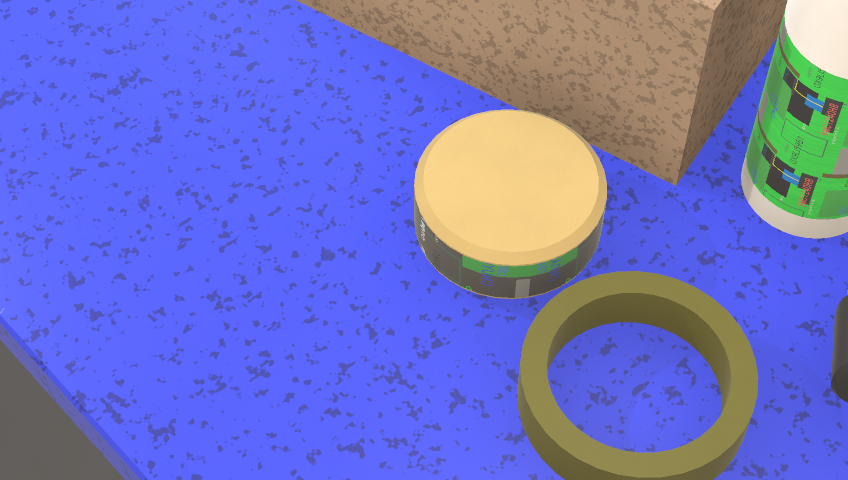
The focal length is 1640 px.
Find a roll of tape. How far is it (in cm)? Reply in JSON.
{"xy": [652, 309], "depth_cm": 70.9}
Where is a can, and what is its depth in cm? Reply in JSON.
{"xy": [509, 203], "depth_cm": 71.3}
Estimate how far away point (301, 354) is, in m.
0.711
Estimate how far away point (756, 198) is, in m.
0.748
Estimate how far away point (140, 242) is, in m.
0.744
